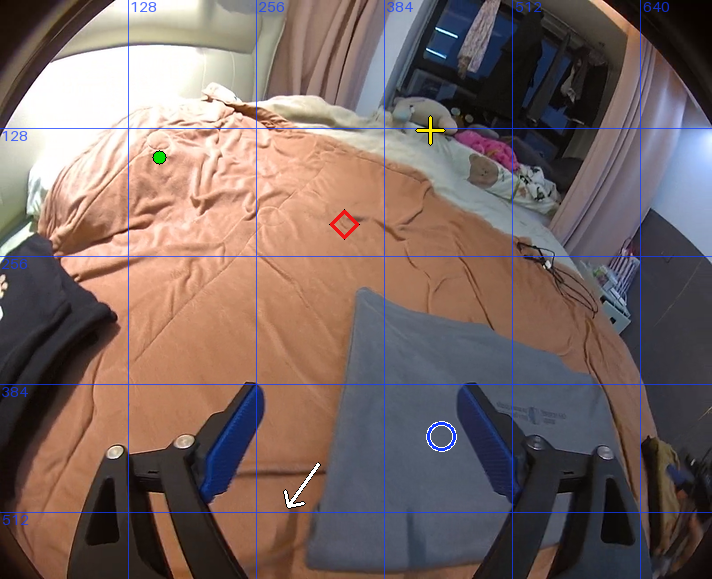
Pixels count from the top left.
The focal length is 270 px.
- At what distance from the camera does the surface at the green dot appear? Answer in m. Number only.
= 0.339
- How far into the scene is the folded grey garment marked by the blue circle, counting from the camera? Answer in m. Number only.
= 0.257
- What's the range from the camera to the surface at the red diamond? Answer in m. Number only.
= 0.491
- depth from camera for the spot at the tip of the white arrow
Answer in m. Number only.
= 0.178
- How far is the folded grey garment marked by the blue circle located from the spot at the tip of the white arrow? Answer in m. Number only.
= 0.168
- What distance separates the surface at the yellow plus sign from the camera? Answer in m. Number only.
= 1.217
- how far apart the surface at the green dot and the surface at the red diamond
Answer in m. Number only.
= 0.383
